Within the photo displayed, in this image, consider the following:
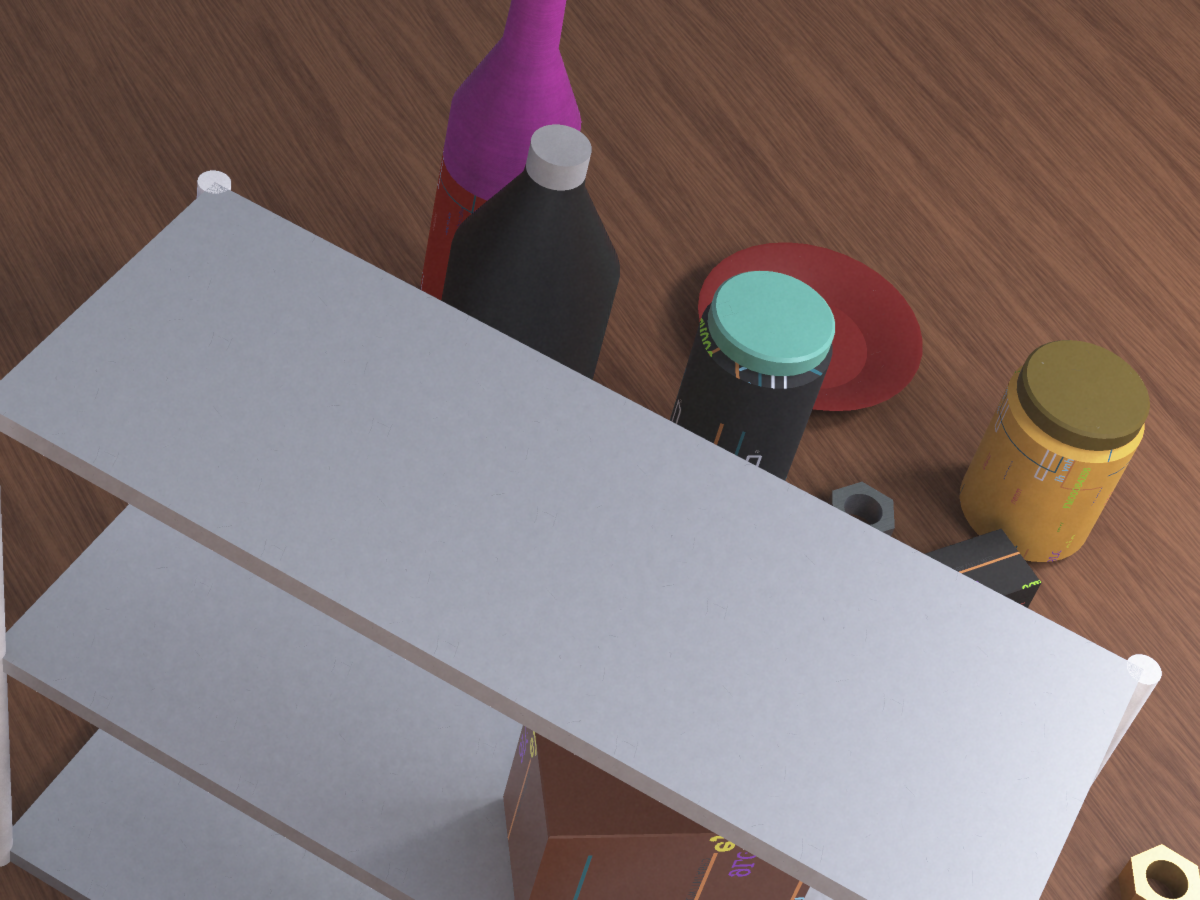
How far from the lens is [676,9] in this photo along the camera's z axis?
5.502ft

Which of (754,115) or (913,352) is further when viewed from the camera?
(754,115)

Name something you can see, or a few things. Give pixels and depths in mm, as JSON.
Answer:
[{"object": "jar", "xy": [757, 368], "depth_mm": 1246}]

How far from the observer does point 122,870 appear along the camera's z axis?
1.121 meters

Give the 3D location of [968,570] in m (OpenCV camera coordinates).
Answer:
(0.218, 0.071, 1.314)

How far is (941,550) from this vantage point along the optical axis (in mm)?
1320

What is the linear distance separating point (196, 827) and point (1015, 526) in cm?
52.7

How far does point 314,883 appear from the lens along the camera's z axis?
1.135 meters

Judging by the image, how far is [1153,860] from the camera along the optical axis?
4.022 ft

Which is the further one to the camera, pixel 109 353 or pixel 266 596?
pixel 266 596

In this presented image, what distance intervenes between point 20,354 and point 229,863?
14.79 inches

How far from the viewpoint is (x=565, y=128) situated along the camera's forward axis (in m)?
1.090

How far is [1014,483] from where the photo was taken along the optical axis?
4.377ft

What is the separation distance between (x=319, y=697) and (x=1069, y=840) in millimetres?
472

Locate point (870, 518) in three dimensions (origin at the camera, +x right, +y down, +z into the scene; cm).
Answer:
(16.7, 4.2, 137.4)

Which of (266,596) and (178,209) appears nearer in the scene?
(266,596)

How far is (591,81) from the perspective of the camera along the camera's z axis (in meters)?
1.604

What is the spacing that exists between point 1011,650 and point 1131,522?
56.7 cm
